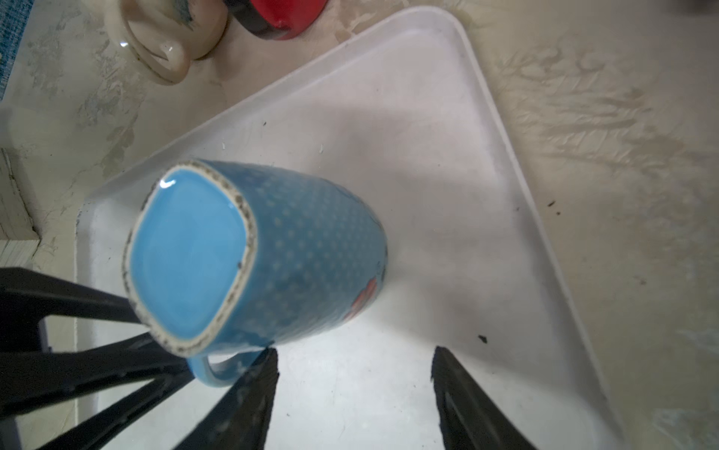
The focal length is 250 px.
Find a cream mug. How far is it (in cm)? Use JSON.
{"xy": [173, 30], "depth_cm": 19.6}
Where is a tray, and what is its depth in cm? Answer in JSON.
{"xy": [383, 119], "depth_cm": 17.2}
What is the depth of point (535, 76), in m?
0.148
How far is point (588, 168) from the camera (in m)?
0.134
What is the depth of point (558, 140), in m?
0.140
